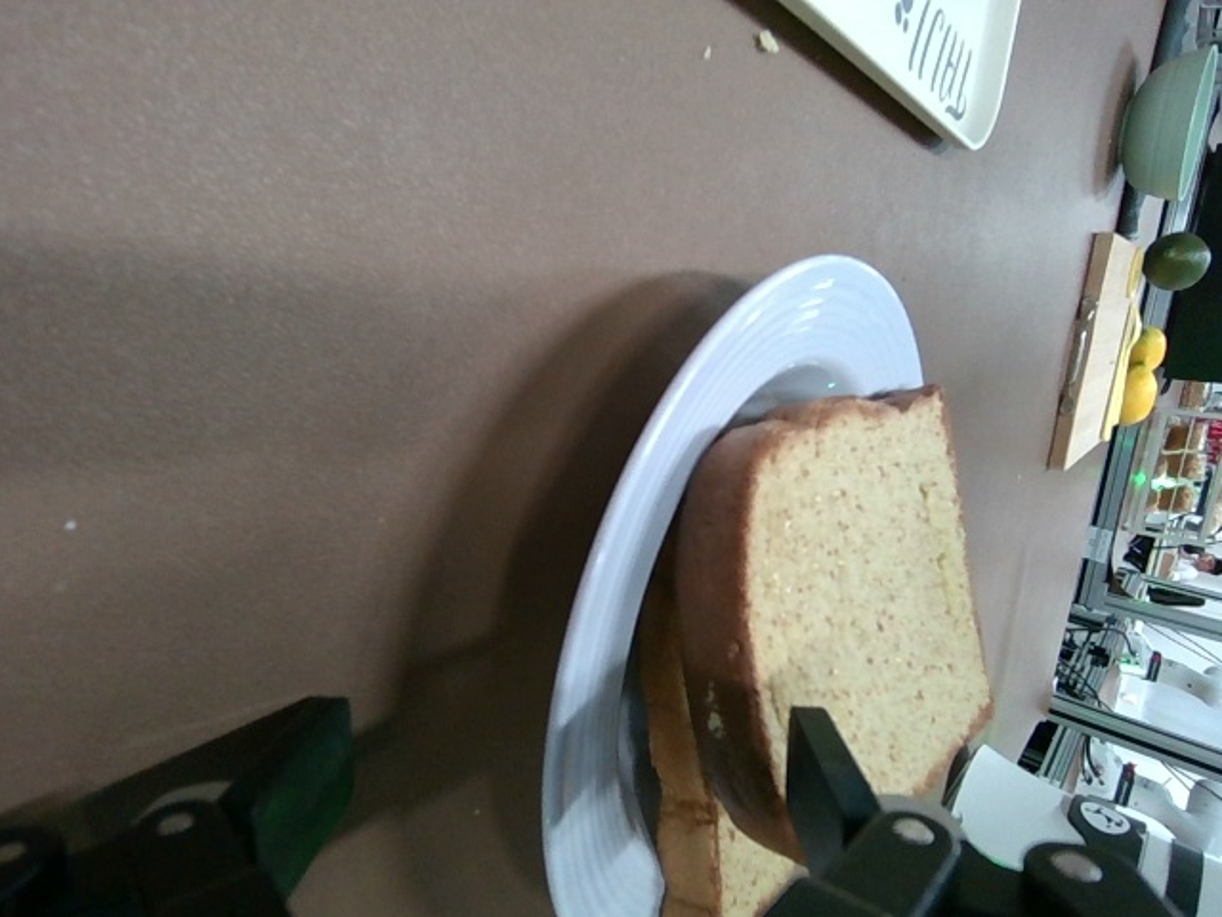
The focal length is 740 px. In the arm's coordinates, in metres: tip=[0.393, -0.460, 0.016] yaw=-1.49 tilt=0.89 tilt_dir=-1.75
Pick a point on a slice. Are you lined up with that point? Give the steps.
Slice: at (825, 591)
Going straight down, the gripper lands at: (569, 746)
Gap right in the image ≈ 0.065 m
Gap up in the image ≈ 0.021 m
Image right, in the arm's axes = (cos(yaw), sin(yaw)) = (cos(-1.49), sin(-1.49)) = (0.081, -0.997)
Image up, in the arm's axes = (-sin(yaw), cos(yaw)) = (0.997, 0.081)
Move = gap right × image right + gap up × image up = 0.065 × (0.081, -0.997) + 0.021 × (0.997, 0.081) = (0.026, -0.063) m
Target = tip + move = (0.393, -0.460) + (0.026, -0.063) = (0.419, -0.523) m
Length of the move = √(0.026² + (-0.063)²) = 0.068 m
Lined up (within 0.02 m)? 0.068 ≥ 0.02, so no
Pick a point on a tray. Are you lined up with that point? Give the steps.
Tray: at (936, 52)
Going straight down, the gripper lands at: (569, 746)
Gap right in the image ≈ 0.251 m
Gap up in the image ≈ 0.182 m
Image right, in the arm's axes = (cos(yaw), sin(yaw)) = (cos(-1.49), sin(-1.49)) = (0.081, -0.997)
Image up, in the arm's axes = (-sin(yaw), cos(yaw)) = (0.997, 0.081)
Move = gap right × image right + gap up × image up = 0.251 × (0.081, -0.997) + 0.182 × (0.997, 0.081) = (0.202, -0.236) m
Target = tip + move = (0.393, -0.460) + (0.202, -0.236) = (0.595, -0.696) m
Length of the move = √(0.202² + (-0.236)²) = 0.311 m
Lined up (within 0.02 m)? 0.311 ≥ 0.02, so no
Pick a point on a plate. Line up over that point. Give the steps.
Plate: at (821, 329)
Going straight down, the gripper lands at: (569, 746)
Gap right in the image ≈ 0.098 m
Gap up in the image ≈ 0.083 m
Image right, in the arm's axes = (cos(yaw), sin(yaw)) = (cos(-1.49), sin(-1.49)) = (0.081, -0.997)
Image up, in the arm's axes = (-sin(yaw), cos(yaw)) = (0.997, 0.081)
Move = gap right × image right + gap up × image up = 0.098 × (0.081, -0.997) + 0.083 × (0.997, 0.081) = (0.091, -0.091) m
Target = tip + move = (0.393, -0.460) + (0.091, -0.091) = (0.484, -0.551) m
Length of the move = √(0.091² + (-0.091)²) = 0.129 m
Already lined up (within 0.02 m)? 0.129 ≥ 0.02, so no
